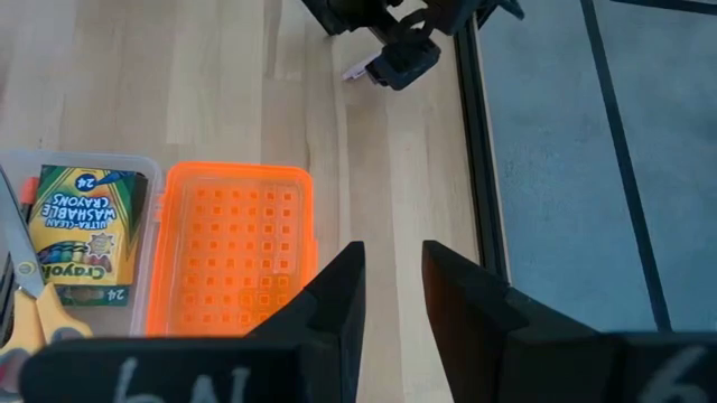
**Report the distance the green-yellow crayon box at (84, 236) lies ahead of the fingertips along the gripper's heading.**
0.167 m

**Which way should I jog the tool to line it up with the green-yellow crayon box at (84, 236), left or right?**
Left

